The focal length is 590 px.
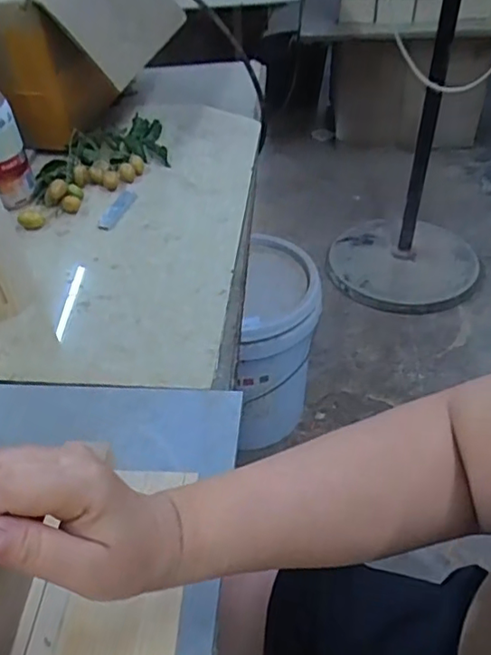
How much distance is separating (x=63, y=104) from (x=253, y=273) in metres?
0.519

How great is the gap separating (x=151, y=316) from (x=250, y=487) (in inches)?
12.41

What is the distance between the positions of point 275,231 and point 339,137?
49.0 cm

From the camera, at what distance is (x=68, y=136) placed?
82.5 cm

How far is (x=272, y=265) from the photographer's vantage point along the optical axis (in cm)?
120.1

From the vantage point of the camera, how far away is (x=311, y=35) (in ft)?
6.000

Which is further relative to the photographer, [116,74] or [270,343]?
[270,343]

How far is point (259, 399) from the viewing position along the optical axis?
1.146 meters

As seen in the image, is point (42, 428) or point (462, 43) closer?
point (42, 428)

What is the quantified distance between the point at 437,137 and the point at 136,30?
1.418 meters

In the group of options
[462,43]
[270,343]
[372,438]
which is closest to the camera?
[372,438]

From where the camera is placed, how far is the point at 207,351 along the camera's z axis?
1.824 feet

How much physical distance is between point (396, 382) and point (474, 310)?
35.1 centimetres

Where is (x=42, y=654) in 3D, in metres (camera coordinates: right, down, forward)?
(-0.115, 0.186, 0.324)

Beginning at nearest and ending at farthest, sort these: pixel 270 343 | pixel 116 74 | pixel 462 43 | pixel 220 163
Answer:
1. pixel 220 163
2. pixel 116 74
3. pixel 270 343
4. pixel 462 43

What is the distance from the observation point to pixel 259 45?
7.933 feet

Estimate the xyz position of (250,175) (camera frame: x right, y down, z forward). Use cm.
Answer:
(0.5, -19.4, 76.4)

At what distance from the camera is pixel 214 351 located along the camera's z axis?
1.829 feet

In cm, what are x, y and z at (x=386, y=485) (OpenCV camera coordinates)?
(7.4, 8.4, 31.6)

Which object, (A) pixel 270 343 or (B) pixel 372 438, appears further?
(A) pixel 270 343

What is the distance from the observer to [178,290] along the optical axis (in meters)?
0.612

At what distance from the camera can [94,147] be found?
79.7 centimetres

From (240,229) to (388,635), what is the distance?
454 mm
